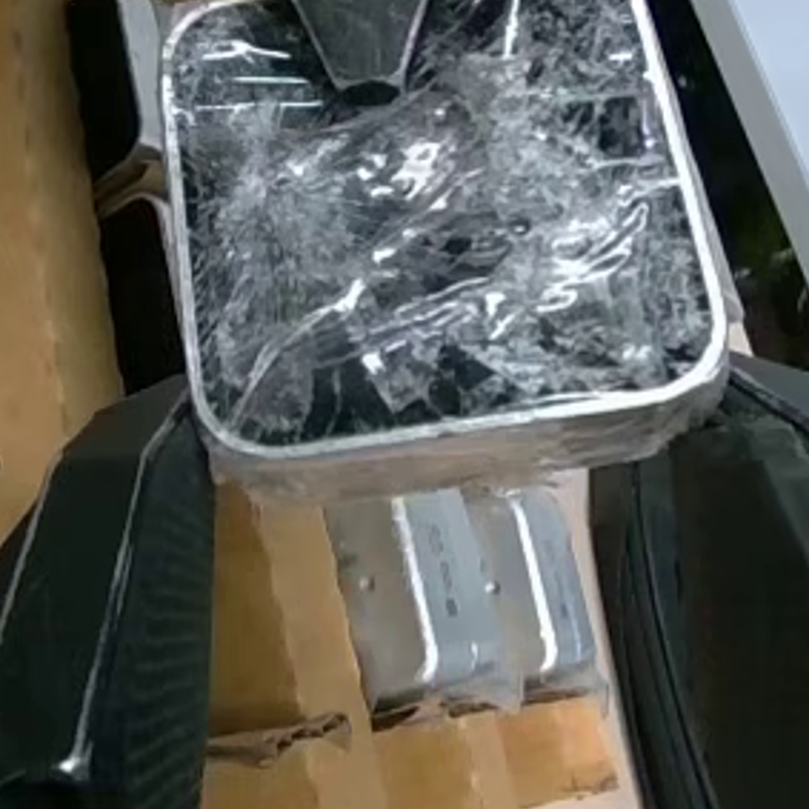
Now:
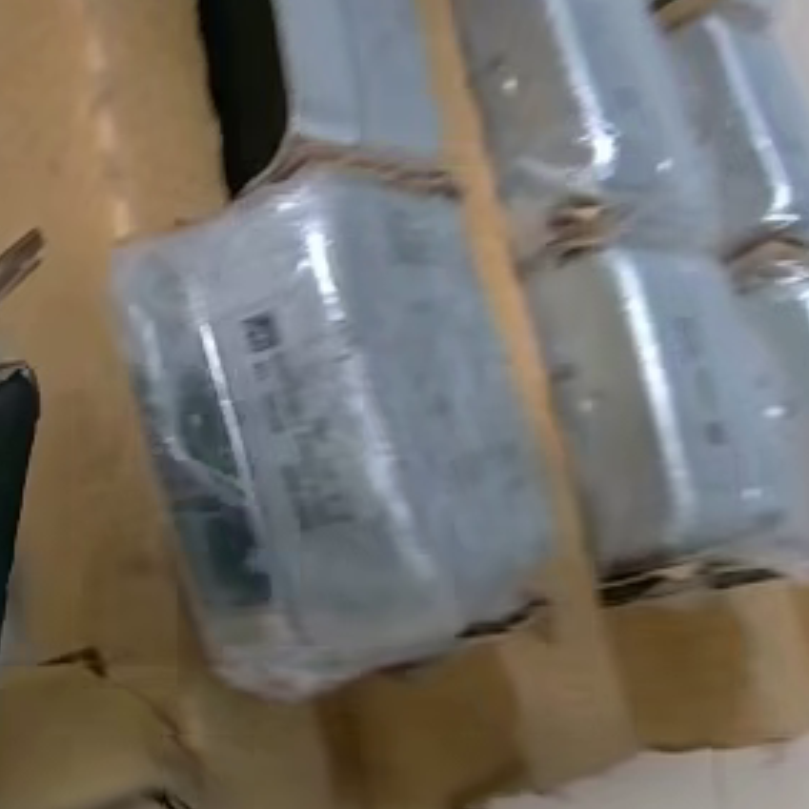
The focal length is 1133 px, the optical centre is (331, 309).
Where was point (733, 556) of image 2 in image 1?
[463, 692]
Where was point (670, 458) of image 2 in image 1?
[422, 624]
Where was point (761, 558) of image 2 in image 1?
[482, 694]
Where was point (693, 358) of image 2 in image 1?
[438, 552]
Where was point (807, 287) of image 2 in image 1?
[514, 499]
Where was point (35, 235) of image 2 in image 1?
out of view
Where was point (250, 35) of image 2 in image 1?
[153, 320]
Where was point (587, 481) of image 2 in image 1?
[366, 640]
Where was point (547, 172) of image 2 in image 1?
hidden
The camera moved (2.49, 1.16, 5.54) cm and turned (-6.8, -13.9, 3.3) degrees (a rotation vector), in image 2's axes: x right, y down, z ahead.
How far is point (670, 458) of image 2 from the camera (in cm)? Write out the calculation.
In image 1: (422, 624)
Lens distortion: small
With the camera's turn undone = (422, 624) rotated by (6.8, 13.9, -3.3) degrees = (719, 481)
Disparity in x = 719 - 670 = 49 px
Pixels from centre = 719 - 331 = 388 px
Depth = (focal length * move right - pixels from centre * move ahead) / disparity = (1133 * 2.49 - 388 * 5.54) / 49 = (2821.17 - 2149.52) / 49 = 671.65 / 49 = 13.7 cm
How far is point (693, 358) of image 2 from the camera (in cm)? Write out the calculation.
In image 1: (438, 552)
Lens distortion: small
With the camera's turn undone = (438, 552) rotated by (6.8, 13.9, -3.3) degrees = (734, 408)
Disparity in y = 408 - 358 = 50 px
Pixels from centre = 408 - 309 = 99 px
Depth = (focal length * move down - pixels from centre * move ahead) / disparity = (1133 * 1.16 - 99 * 5.54) / 50 = (1314.28 - 548.46) / 50 = 765.82 / 50 = 15.3 cm
